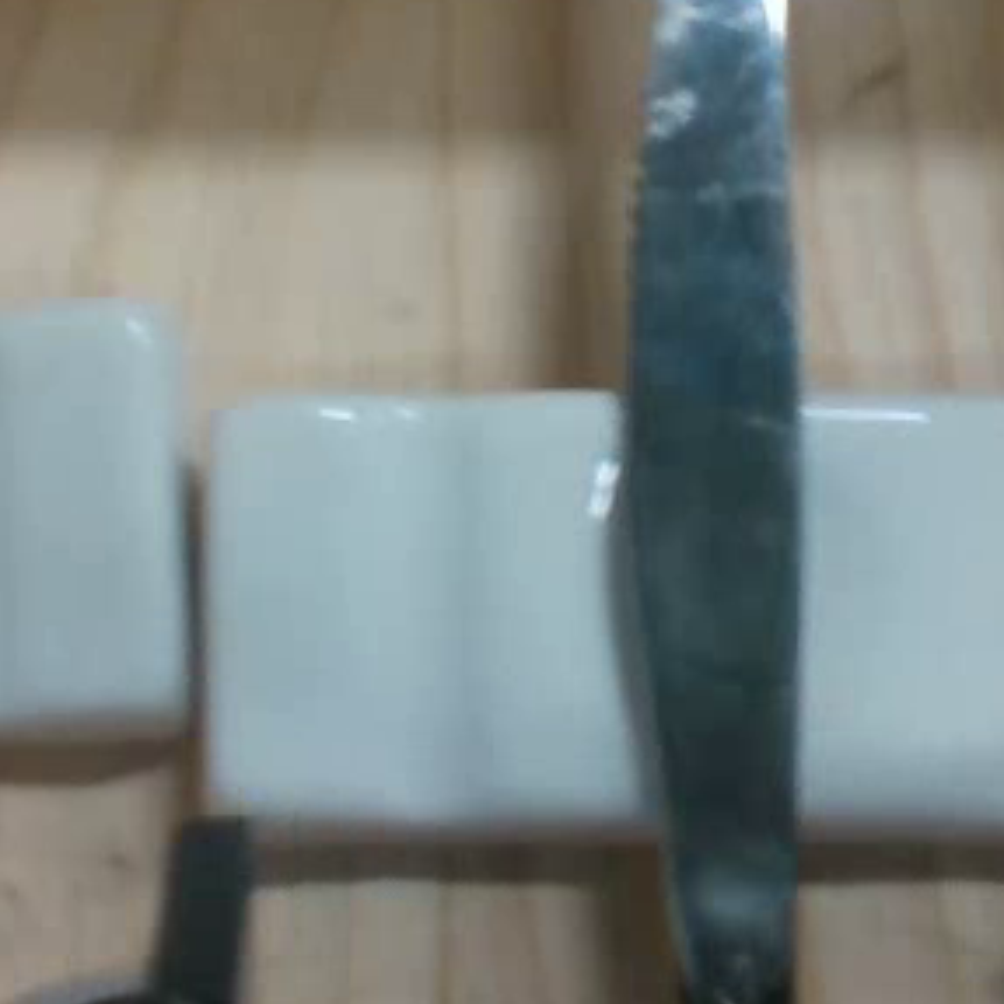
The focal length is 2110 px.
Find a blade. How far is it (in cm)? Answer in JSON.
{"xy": [711, 474], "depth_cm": 20.5}
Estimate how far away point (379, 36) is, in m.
0.239
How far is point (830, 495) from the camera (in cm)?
20.7
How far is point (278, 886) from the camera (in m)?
0.216
